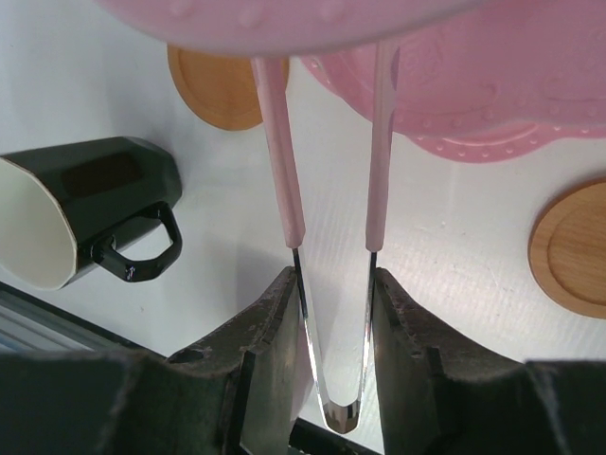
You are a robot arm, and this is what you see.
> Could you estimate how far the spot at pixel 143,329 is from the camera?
428 millimeters
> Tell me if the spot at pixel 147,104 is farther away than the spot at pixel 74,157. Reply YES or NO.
YES
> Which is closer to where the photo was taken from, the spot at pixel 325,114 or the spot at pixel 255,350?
The spot at pixel 255,350
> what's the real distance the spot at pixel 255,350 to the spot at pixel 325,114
211 millimeters
